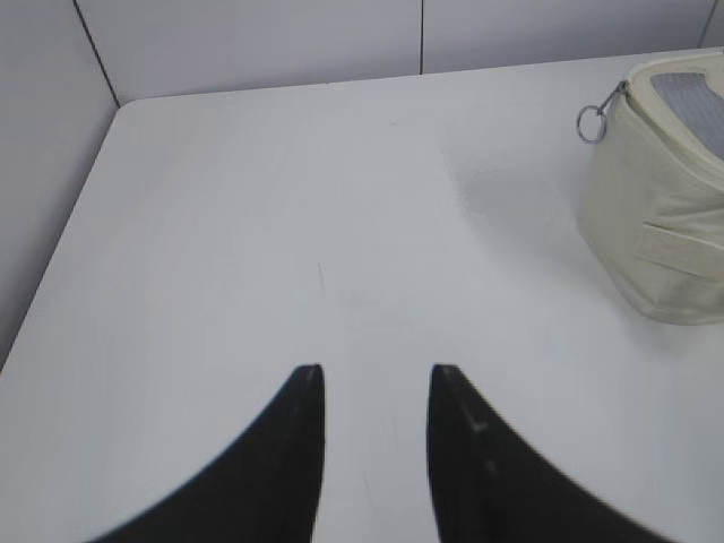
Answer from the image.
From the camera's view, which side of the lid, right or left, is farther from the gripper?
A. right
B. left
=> A.
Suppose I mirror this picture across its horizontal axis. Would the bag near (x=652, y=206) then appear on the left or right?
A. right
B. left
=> A.
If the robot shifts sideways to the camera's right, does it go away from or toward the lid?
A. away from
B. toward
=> B.
